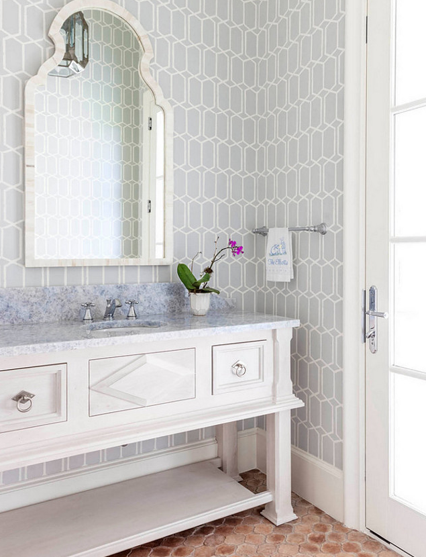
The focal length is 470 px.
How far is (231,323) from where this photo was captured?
1821 millimetres

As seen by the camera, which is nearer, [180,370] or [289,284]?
[180,370]

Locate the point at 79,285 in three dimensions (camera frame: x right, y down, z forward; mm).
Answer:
(-561, 30, 1963)

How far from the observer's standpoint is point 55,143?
6.22 ft

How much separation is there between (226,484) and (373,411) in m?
0.70

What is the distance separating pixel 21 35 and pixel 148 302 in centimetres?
118

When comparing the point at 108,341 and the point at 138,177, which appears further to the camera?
the point at 138,177

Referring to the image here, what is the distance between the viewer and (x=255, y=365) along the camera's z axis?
1839 mm

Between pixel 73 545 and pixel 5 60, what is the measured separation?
1795 millimetres

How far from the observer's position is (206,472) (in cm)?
215

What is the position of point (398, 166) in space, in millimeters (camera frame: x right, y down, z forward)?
(684, -415, 1730)

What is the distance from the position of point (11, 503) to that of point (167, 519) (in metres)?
0.64

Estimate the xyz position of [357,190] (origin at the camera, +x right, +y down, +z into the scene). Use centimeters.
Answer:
(57, -35, 186)

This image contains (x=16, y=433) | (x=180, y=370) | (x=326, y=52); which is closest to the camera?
(x=16, y=433)

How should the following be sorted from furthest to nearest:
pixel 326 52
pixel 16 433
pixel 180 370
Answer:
pixel 326 52 > pixel 180 370 > pixel 16 433

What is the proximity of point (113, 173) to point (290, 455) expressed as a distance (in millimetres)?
1483

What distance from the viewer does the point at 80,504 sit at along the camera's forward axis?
6.10 ft

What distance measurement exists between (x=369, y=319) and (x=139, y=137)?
1245 mm

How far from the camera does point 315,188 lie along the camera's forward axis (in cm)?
207

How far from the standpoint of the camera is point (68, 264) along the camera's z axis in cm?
192

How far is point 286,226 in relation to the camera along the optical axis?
226cm

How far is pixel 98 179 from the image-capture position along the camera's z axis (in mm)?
1985

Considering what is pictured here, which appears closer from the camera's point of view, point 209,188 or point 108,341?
point 108,341
